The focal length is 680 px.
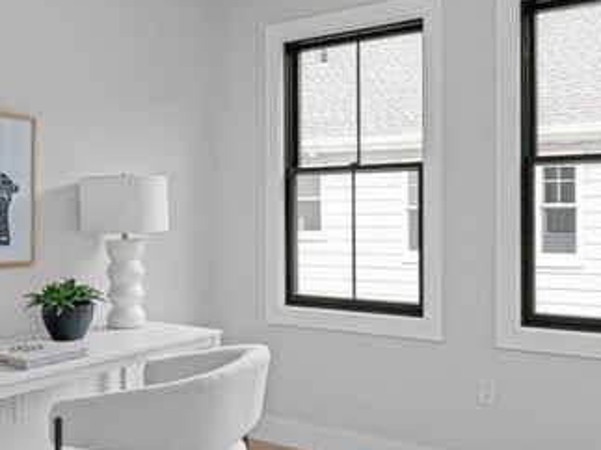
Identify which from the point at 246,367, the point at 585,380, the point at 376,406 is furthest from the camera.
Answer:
the point at 376,406

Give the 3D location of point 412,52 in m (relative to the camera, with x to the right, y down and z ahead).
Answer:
(0.56, -0.86, 3.42)

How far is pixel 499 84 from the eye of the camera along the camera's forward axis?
3.09 metres

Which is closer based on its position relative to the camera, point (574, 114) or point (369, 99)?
point (574, 114)

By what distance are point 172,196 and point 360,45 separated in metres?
1.30

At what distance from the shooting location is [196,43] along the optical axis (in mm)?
3895

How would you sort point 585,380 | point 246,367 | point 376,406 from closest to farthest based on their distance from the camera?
point 246,367
point 585,380
point 376,406

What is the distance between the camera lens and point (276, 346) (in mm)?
3833

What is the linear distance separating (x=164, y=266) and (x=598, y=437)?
87.8 inches

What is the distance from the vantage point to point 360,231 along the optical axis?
361cm

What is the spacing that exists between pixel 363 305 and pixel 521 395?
0.89 m

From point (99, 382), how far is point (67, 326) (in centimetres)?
66

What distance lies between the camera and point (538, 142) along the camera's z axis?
309 centimetres

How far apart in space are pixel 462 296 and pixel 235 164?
59.6 inches

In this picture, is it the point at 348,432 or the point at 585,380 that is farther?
the point at 348,432

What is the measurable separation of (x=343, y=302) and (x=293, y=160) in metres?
0.83

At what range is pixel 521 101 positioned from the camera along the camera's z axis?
121 inches

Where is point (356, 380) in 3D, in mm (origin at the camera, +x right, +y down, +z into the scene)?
(285, 798, 3547)

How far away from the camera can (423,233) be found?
3.34 meters

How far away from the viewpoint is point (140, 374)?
11.1 ft

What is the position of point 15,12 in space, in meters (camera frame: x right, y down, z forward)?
(-1.23, -0.92, 2.90)

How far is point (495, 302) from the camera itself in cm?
313

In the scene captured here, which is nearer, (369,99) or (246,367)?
(246,367)
